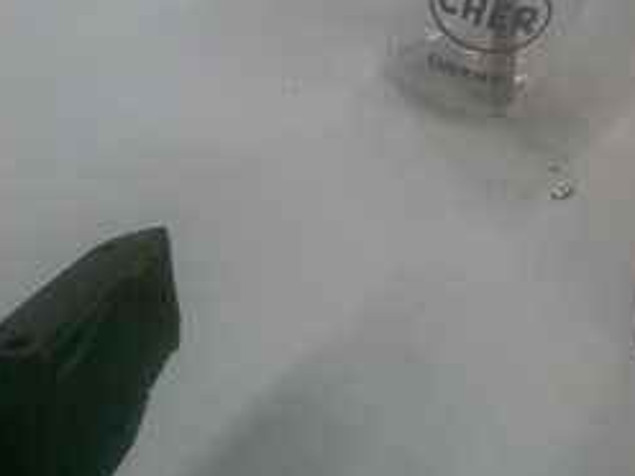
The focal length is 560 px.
In camera coordinates, the jar @ 495,21 has a depth of 187mm.
The distance between the lens and the spot at pixel 323,126 is 219mm.
The spot at pixel 359,152 sits 211mm from the camera.
Straight-line distance, the jar @ 495,21 to the spot at pixel 229,433: 157mm.
The image puts the spot at pixel 229,433 at a depth of 141mm.
The distance of the spot at pixel 288,252 from the spot at pixel 564,170 is about 119mm.
The spot at pixel 103,29 lies at a distance from the spot at pixel 323,126 of about 110mm.
